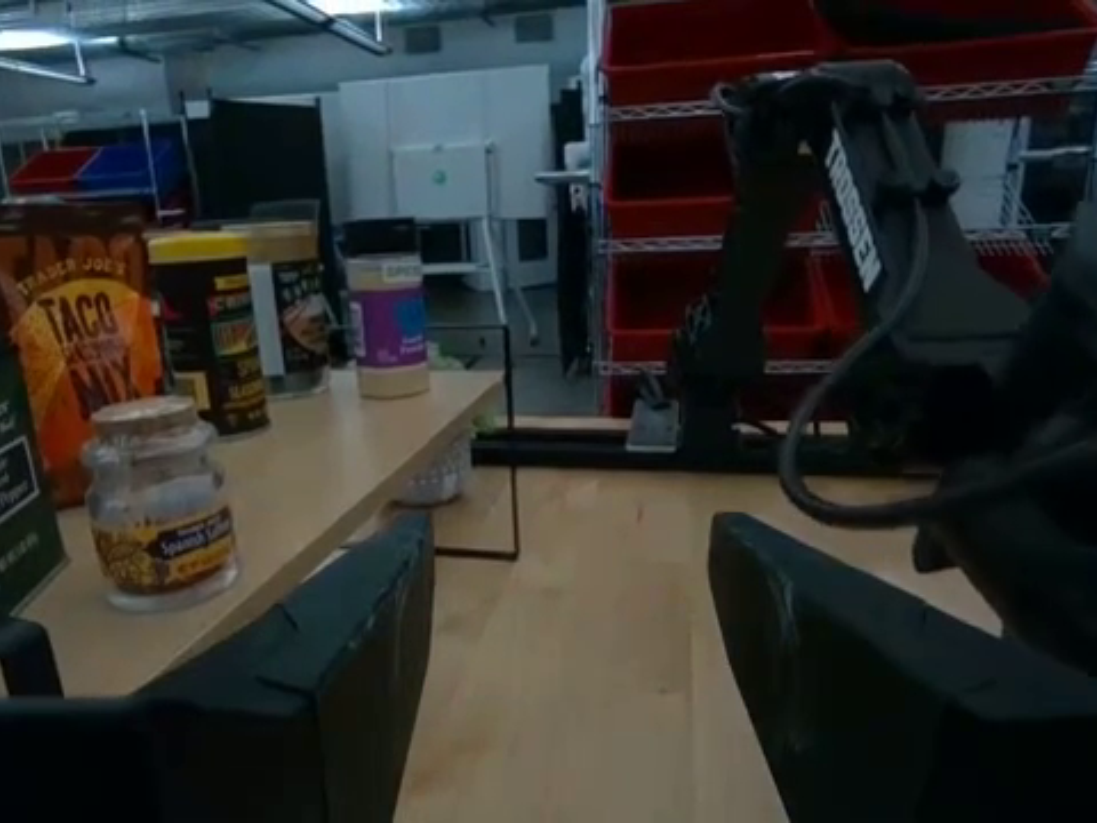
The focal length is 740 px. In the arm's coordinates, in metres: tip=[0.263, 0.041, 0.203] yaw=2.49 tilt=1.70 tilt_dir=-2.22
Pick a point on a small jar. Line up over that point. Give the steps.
Small jar: pixel (154, 494)
Going straight down, the gripper lands: below the image
Error right in the image ≈ -0.113 m
Error up in the image ≈ 0.099 m
Image right, in the arm's axes = (cos(yaw), sin(yaw)) = (cos(2.49), sin(2.49)) = (-0.795, 0.606)
Image up, in the arm's axes = (-sin(yaw), cos(yaw)) = (-0.606, -0.795)
Move = error right × image right + error up × image up = -0.113 × (-0.795, 0.606) + 0.099 × (-0.606, -0.795) = (0.030, -0.147) m
Goal = tip + move = (0.263, 0.041) + (0.030, -0.147) = (0.293, -0.106) m
Length of the move = √(0.030² + (-0.147)²) = 0.150 m
Lined up before the move (within 0.02 m)? 0.150 ≥ 0.02, so no
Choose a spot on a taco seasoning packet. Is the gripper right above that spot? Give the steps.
Taco seasoning packet: pixel (58, 254)
Going straight down, the gripper lands: below the image
Error right in the image ≈ -0.179 m
Error up in the image ≈ 0.178 m
Image right, in the arm's axes = (cos(yaw), sin(yaw)) = (cos(2.49), sin(2.49)) = (-0.795, 0.606)
Image up, in the arm's axes = (-sin(yaw), cos(yaw)) = (-0.606, -0.795)
Move = error right × image right + error up × image up = -0.179 × (-0.795, 0.606) + 0.178 × (-0.606, -0.795) = (0.034, -0.250) m
Goal = tip + move = (0.263, 0.041) + (0.034, -0.250) = (0.297, -0.209) m
Length of the move = √(0.034² + (-0.250)²) = 0.252 m
Lined up (within 0.02 m)? 0.252 ≥ 0.02, so no
